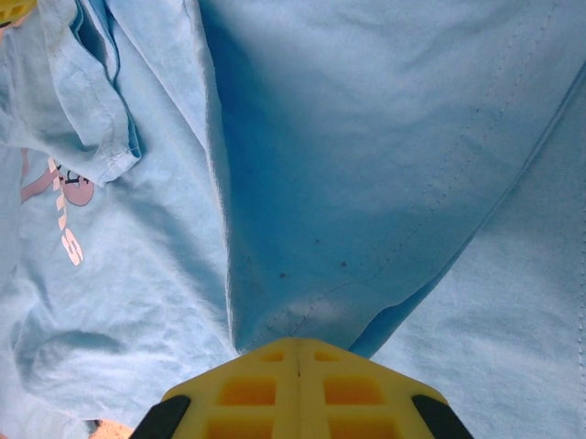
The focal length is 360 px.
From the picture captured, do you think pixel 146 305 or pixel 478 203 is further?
pixel 146 305

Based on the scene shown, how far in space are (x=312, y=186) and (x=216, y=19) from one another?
0.10 metres

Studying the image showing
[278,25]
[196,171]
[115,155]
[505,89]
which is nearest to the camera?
[505,89]

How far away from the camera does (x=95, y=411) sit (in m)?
0.27

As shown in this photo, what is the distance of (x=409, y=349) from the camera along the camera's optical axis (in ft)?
0.49

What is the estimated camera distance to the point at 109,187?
0.26 m

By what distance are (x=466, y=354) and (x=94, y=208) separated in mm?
259

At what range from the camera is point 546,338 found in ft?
0.41

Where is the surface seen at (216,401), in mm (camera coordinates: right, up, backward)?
(-14, -31, -63)

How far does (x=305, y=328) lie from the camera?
11.6cm

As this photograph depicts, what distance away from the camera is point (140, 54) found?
0.730 feet

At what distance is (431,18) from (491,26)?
21 mm

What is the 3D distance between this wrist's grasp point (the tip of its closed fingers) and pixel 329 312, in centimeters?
2.6

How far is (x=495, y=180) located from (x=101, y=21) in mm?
245

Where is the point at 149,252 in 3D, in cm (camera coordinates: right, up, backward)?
(-9.5, -1.9, -23.4)

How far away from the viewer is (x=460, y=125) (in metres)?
0.14

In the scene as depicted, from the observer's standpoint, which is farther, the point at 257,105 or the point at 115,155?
the point at 115,155

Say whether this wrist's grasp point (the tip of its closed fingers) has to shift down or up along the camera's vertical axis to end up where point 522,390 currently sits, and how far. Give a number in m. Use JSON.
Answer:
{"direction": "down", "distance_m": 0.026}

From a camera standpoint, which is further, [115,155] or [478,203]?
[115,155]

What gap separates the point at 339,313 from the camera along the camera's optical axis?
11.6 cm

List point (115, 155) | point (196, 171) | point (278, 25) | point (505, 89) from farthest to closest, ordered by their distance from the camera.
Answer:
point (115, 155)
point (196, 171)
point (278, 25)
point (505, 89)

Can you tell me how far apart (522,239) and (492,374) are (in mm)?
52

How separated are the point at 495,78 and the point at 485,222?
52 mm

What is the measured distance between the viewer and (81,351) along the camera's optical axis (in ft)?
0.86

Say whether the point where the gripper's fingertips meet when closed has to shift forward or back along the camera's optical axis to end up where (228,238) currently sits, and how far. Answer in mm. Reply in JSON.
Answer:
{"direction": "forward", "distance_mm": 46}

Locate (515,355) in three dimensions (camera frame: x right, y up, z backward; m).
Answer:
(0.080, -0.048, -0.129)

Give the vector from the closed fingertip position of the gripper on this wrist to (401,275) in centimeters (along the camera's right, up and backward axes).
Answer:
(4.1, 1.4, -5.0)
